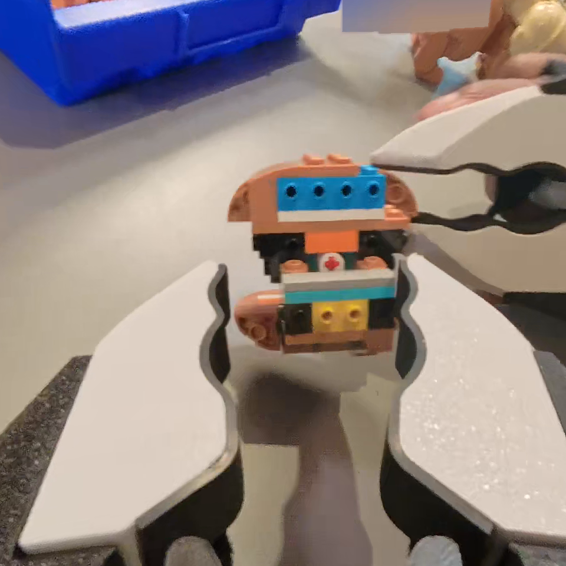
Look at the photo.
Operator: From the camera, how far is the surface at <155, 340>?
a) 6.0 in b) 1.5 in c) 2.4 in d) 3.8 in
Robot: d
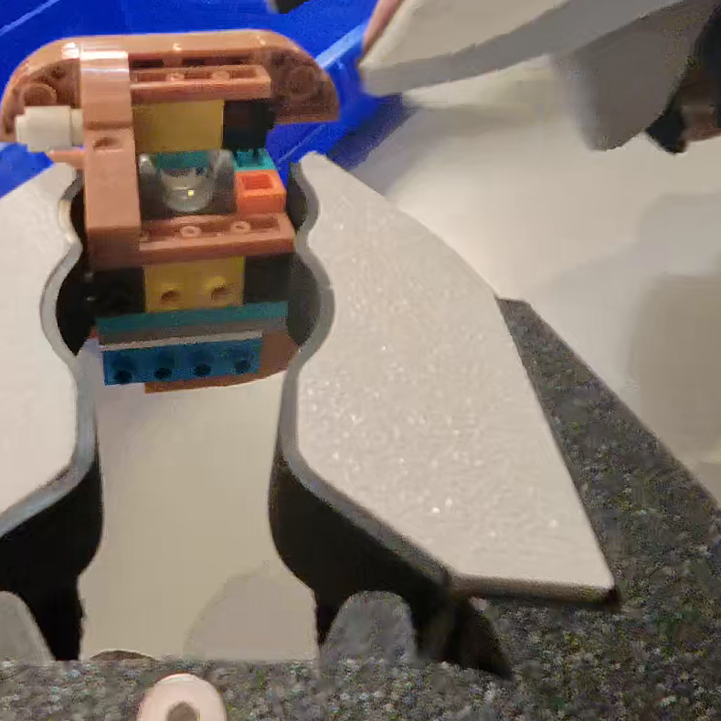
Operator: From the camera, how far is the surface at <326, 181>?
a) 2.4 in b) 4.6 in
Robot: b
